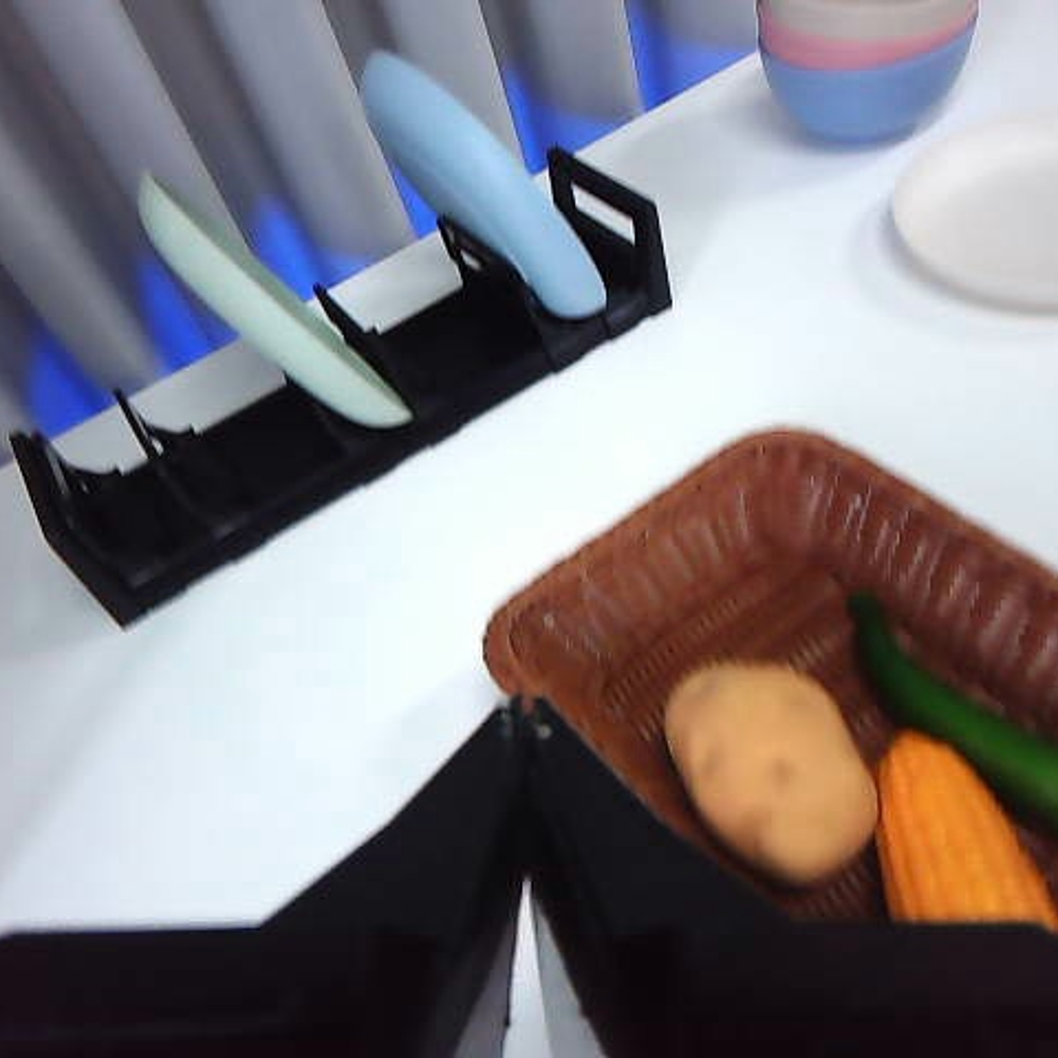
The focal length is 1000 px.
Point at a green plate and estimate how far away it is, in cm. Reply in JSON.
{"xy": [267, 305], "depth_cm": 49.6}
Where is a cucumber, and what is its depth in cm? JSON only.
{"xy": [1015, 757], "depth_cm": 35.8}
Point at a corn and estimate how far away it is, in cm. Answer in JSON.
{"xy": [959, 834], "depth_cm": 33.9}
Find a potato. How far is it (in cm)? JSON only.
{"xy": [770, 768], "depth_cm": 35.8}
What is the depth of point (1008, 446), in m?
0.515
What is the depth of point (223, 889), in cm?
45.8
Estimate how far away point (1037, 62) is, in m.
0.759
